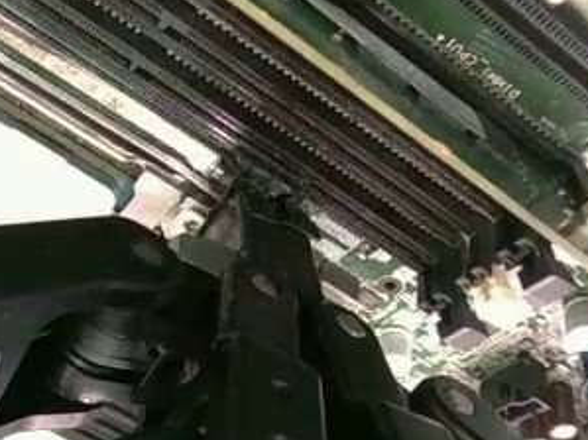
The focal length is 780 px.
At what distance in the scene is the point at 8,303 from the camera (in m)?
0.09

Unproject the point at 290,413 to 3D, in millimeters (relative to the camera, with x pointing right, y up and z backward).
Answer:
(-1, -22, -87)

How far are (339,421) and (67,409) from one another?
0.04 metres

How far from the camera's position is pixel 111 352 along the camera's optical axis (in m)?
0.11

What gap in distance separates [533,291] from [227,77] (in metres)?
0.07

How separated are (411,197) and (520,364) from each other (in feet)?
0.19

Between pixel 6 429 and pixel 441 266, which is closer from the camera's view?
pixel 6 429

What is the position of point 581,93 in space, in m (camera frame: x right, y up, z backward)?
(0.044, 0.019, -0.127)

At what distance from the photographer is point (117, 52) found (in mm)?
139

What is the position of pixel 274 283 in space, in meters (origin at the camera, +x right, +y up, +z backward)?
(-0.003, -0.010, -0.125)

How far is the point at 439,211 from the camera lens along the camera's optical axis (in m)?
0.15

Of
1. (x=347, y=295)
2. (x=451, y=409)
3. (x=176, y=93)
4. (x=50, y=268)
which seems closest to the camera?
(x=50, y=268)

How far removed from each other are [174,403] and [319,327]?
0.092 ft

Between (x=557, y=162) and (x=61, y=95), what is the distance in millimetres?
90

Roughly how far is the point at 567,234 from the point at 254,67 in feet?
0.20

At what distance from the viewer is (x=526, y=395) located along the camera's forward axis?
185mm

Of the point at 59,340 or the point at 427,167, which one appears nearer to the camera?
the point at 59,340

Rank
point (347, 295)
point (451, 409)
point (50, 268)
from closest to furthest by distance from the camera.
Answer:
point (50, 268)
point (451, 409)
point (347, 295)

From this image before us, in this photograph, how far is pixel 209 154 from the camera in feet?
0.50

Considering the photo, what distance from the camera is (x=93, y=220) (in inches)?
4.42

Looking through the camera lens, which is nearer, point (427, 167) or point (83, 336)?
point (83, 336)

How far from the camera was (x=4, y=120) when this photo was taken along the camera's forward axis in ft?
0.48

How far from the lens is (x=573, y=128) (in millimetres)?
143
